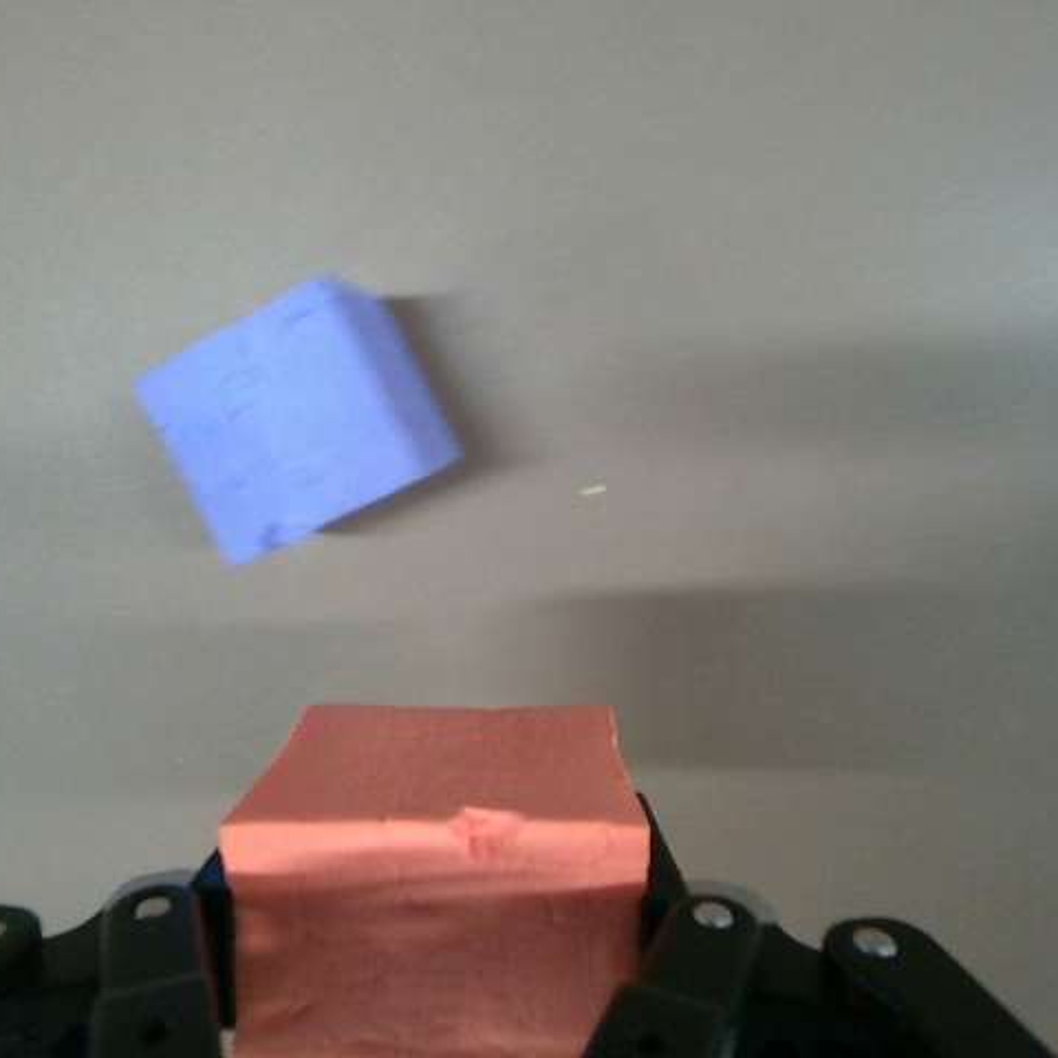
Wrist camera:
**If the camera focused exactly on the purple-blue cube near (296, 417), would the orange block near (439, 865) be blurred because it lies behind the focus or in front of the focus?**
In front of the focus.

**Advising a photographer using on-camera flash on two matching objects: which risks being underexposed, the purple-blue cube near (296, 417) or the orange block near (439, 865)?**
The purple-blue cube.

